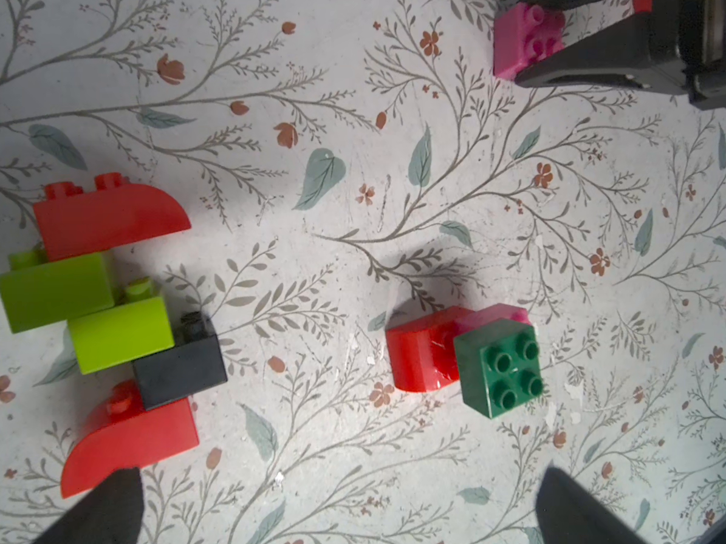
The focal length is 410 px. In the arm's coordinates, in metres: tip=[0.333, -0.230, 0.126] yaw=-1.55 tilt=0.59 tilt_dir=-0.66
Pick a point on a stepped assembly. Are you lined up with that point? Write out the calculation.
Stepped assembly: pixel (112, 335)
Where the gripper would land: (247, 364)
Gap right in the picture ~ -0.054 m
Gap up in the picture ~ 0.023 m
Picture right, in the arm's axes = (cos(yaw), sin(yaw)) = (cos(-1.55), sin(-1.55)) = (0.021, -1.000)
Picture up, in the arm's axes = (-sin(yaw), cos(yaw)) = (1.000, 0.021)
Move = gap right * picture right + gap up * picture up = -0.054 * (0.021, -1.000) + 0.023 * (1.000, 0.021) = (0.022, 0.054) m
Goal = tip + move = (0.333, -0.230) + (0.022, 0.054) = (0.355, -0.176) m
Distance to move = sqrt(0.022**2 + 0.054**2) = 0.058 m
Lined up (within 0.02 m)? 0.058 >= 0.02, so no
